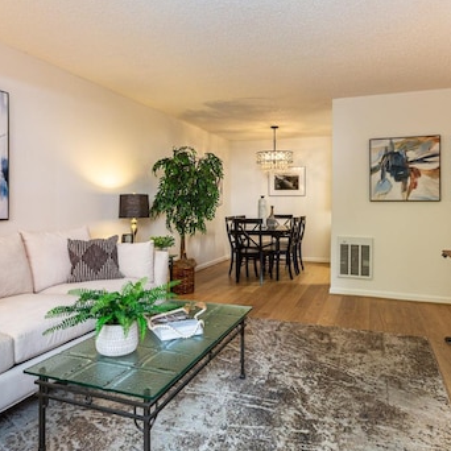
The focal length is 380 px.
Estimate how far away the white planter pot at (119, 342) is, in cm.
173.1
